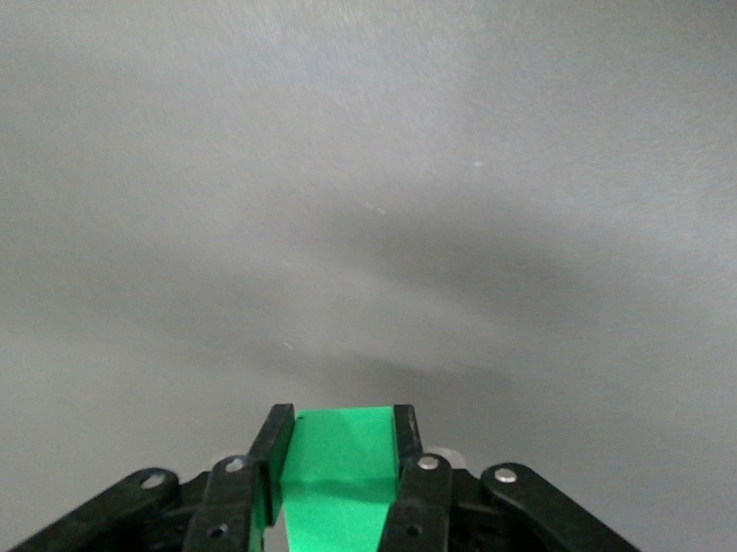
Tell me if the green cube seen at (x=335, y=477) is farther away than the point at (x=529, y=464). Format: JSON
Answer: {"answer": false}
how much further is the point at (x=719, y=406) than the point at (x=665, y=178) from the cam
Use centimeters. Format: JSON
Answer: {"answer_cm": 3.4}
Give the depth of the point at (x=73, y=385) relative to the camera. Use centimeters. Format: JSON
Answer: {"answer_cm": 25.6}
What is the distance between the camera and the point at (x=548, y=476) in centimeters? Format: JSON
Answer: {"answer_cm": 25.2}
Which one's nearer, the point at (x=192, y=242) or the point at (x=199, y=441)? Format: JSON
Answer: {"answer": "point at (x=192, y=242)"}
